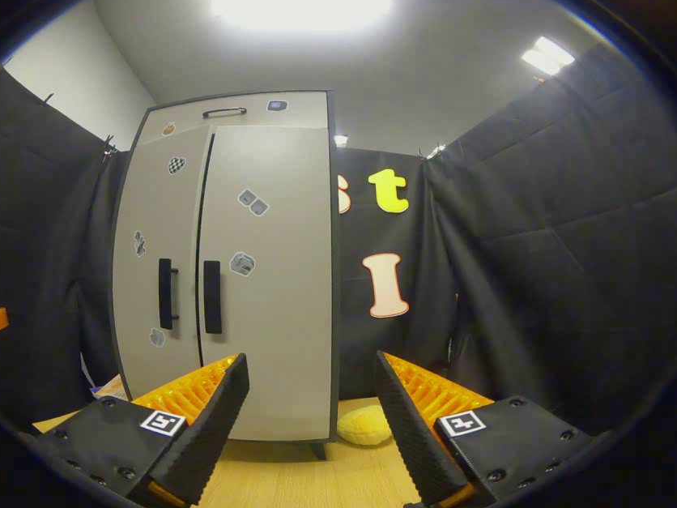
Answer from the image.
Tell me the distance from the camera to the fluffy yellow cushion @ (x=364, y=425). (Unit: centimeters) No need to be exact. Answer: The camera is 53 cm from the fluffy yellow cushion @ (x=364, y=425).
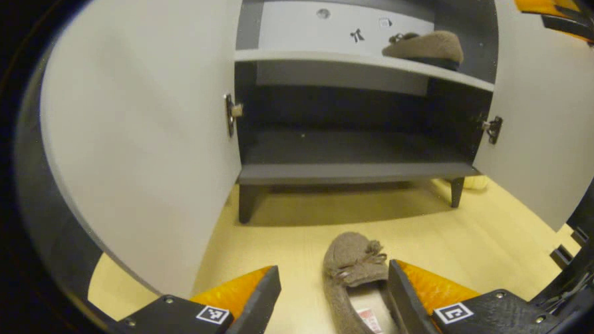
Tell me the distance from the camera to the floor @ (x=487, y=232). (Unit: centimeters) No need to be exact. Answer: The camera is 30 cm from the floor @ (x=487, y=232).
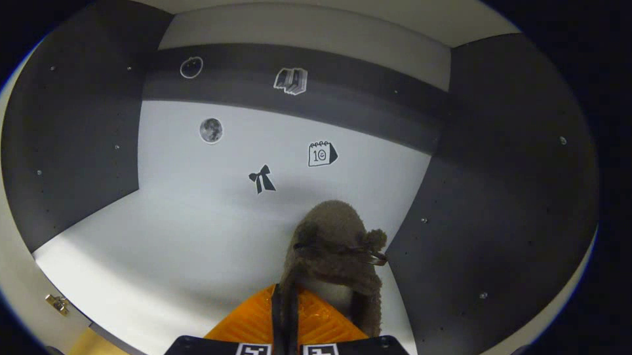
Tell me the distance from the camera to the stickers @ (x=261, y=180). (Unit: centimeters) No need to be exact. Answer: The camera is 30 cm from the stickers @ (x=261, y=180).
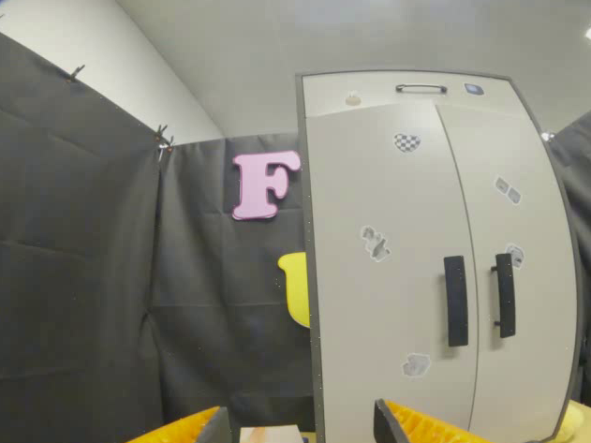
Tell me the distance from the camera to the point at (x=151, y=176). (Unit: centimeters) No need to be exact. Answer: The camera is 129 cm from the point at (x=151, y=176).
